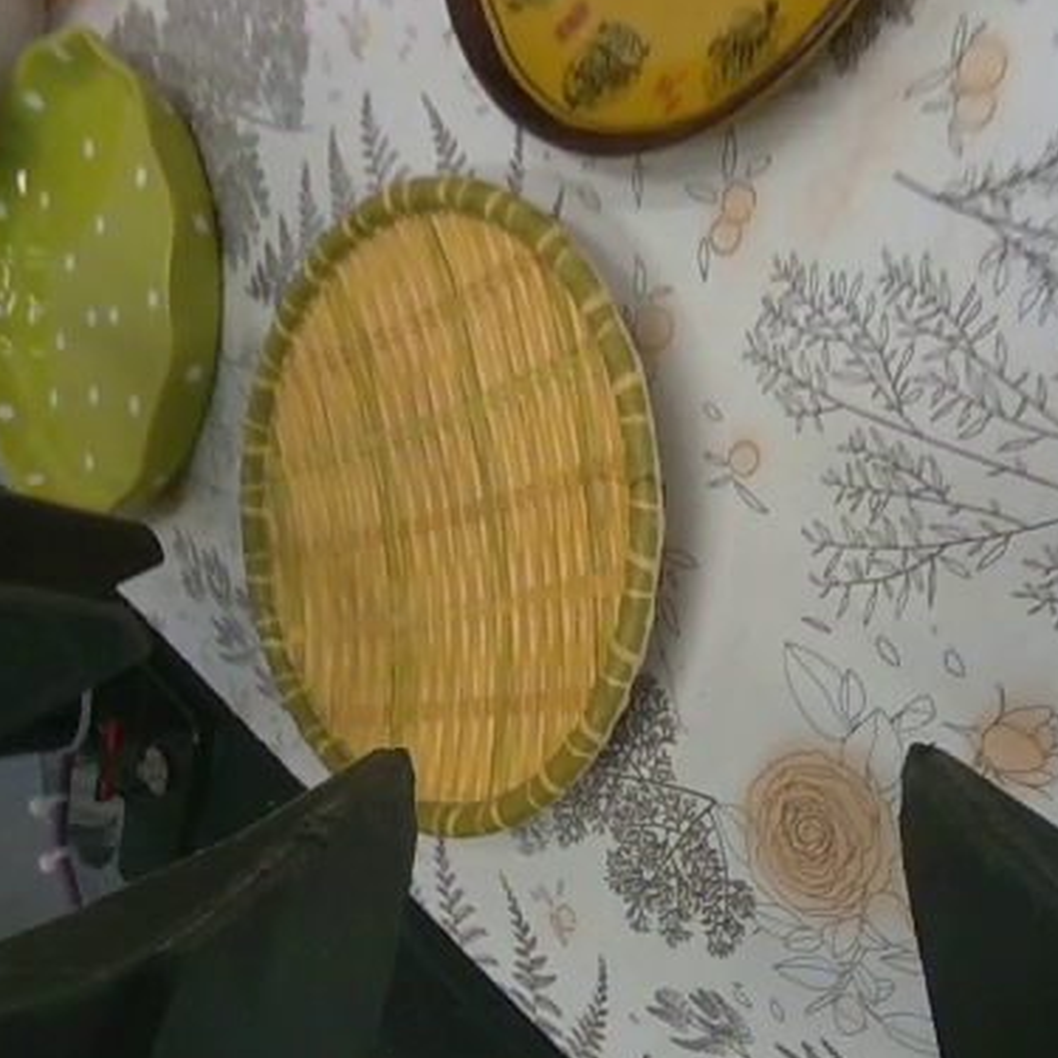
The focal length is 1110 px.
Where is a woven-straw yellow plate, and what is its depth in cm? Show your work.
Position in the image: (450, 478)
Opposite edges: (452, 181), (452, 833)
Span in pixels = 833 - 181 = 652 px
Real span: about 17.2 cm
Distance from the camera = focal length * real span / span in pixels = 1110 * 17.2 / 652 = 29.3 cm
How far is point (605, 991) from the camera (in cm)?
30.4
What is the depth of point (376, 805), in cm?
13.0
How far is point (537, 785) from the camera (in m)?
0.28
